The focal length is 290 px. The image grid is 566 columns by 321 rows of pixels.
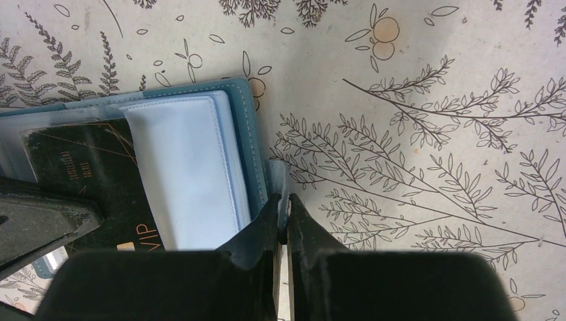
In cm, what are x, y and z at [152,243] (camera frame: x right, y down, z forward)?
(-7.5, 4.8, 16.6)

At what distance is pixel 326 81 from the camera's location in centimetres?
12.9

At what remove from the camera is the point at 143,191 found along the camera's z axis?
0.511 ft

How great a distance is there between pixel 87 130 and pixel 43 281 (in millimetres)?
155

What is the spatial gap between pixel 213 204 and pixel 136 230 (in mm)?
50

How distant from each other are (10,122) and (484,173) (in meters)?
0.231

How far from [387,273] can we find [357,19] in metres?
0.113

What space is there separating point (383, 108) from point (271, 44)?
2.24 inches

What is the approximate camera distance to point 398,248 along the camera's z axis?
5.83 inches

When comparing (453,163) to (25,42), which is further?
(25,42)

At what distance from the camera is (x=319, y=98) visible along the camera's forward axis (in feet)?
0.433

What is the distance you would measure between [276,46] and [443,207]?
107 millimetres

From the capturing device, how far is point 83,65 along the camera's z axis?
152 mm

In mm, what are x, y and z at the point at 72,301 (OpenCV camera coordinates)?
(-22, 15, 31)

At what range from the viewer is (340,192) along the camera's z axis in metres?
0.145

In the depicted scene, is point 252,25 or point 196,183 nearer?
point 252,25

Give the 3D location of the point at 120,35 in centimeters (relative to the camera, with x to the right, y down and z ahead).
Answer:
(-7.9, -6.1, 14.2)

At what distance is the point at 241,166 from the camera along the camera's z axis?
0.463 feet

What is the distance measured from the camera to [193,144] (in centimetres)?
14.1

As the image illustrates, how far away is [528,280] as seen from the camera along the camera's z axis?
5.48 inches

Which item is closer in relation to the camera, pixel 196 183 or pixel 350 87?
pixel 350 87
